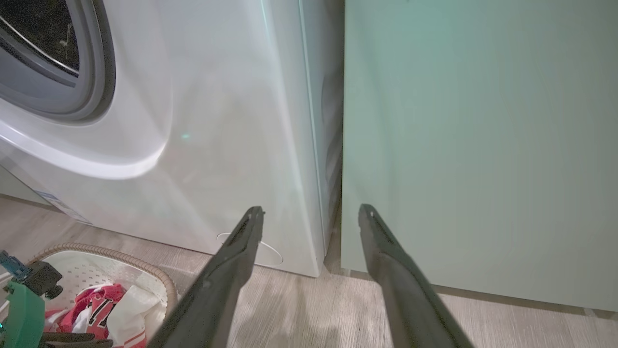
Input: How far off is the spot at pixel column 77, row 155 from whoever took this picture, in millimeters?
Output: Estimated at 329 mm.
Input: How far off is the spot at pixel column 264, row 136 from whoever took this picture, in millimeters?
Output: Estimated at 186 mm.
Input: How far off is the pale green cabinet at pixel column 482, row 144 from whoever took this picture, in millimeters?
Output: Estimated at 153 mm.
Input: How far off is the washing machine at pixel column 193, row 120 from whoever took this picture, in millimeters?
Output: Estimated at 192 mm.
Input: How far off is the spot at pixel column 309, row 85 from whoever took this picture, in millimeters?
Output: Estimated at 170 mm.
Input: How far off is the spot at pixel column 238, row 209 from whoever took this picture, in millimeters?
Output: Estimated at 287 mm.
